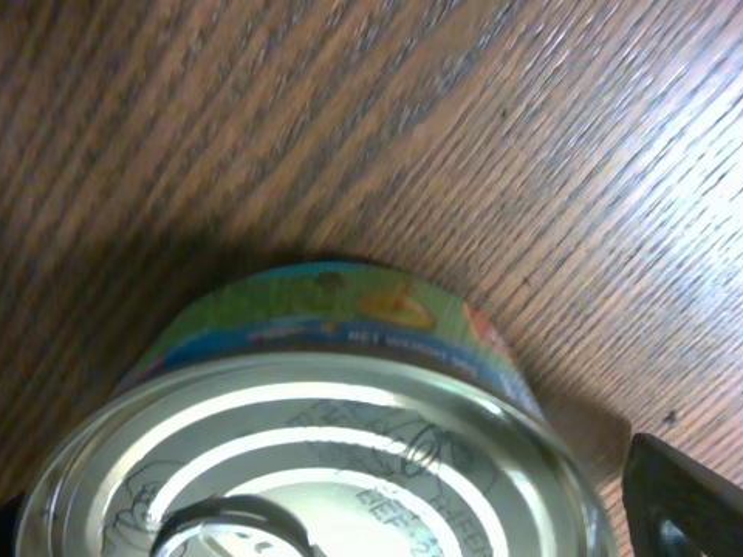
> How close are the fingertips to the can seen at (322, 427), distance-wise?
approximately 4.2 centimetres
